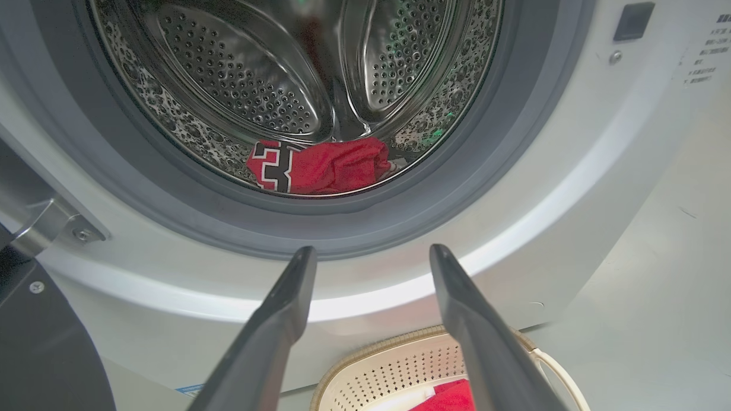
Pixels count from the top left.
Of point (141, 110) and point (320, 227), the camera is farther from point (320, 227).
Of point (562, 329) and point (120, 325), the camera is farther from point (562, 329).
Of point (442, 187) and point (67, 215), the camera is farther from point (442, 187).
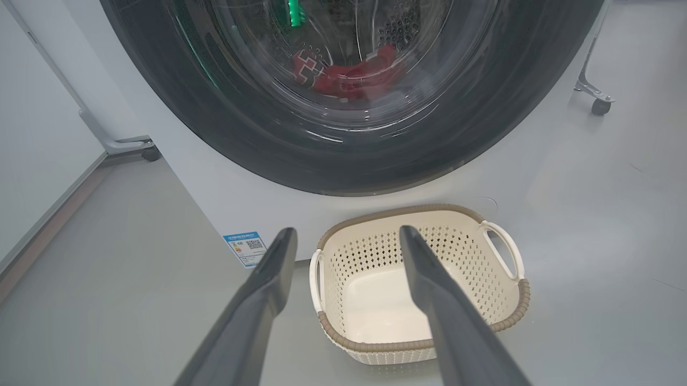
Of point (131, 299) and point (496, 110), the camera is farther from point (131, 299).
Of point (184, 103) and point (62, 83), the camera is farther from point (62, 83).
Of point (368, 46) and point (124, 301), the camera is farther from point (124, 301).
